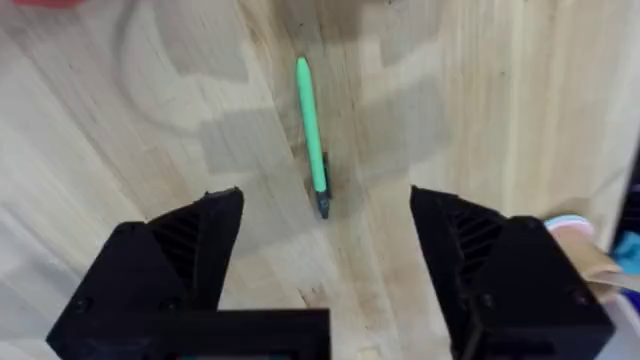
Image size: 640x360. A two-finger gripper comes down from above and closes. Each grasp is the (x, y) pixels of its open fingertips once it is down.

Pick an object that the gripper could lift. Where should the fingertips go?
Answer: [[293, 150], [333, 142]]

